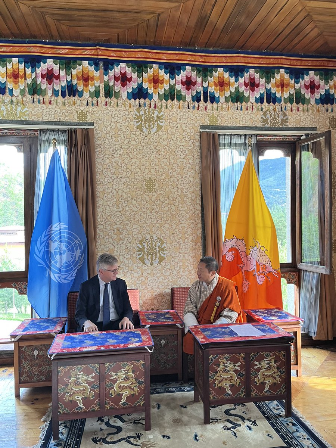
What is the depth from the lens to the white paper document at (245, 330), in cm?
281.2
